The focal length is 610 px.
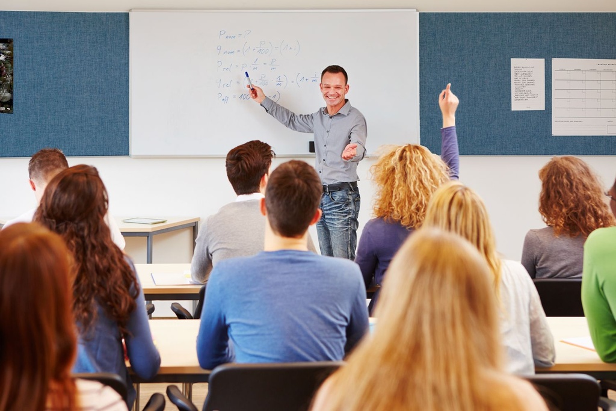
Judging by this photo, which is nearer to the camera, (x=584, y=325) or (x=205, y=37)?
(x=584, y=325)

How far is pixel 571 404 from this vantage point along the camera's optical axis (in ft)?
4.49

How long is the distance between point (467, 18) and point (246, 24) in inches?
67.7

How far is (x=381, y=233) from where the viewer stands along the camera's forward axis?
241cm

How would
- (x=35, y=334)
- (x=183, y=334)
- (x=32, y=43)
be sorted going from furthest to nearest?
(x=32, y=43)
(x=183, y=334)
(x=35, y=334)

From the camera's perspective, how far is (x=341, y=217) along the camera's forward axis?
437cm

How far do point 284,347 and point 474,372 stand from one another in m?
0.77

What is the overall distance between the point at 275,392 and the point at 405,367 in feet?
2.11

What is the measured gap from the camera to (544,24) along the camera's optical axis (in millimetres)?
4762

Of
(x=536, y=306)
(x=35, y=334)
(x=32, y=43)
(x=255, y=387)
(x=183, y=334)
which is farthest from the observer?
(x=32, y=43)

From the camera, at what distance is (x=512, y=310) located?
1620mm

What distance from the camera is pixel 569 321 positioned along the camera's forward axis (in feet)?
7.48

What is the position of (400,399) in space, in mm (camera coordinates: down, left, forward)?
(259, -123, 807)

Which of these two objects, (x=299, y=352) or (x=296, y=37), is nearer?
(x=299, y=352)

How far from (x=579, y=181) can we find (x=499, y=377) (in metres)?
1.98

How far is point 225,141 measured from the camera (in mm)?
4715

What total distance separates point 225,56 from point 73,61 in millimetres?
1169

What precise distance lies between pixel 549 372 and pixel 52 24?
14.2 ft

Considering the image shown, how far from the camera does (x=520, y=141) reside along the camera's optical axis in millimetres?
4805

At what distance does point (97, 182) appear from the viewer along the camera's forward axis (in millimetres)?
1599

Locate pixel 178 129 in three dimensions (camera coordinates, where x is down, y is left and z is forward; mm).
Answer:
(-591, 1002, 4688)

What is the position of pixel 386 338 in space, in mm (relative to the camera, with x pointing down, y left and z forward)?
(180, -106, 819)
